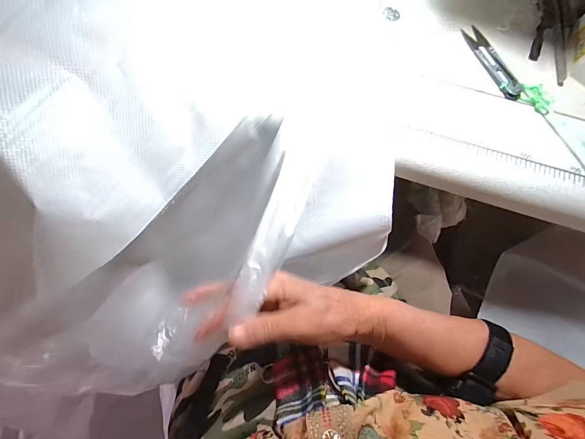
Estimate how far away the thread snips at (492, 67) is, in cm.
34.3
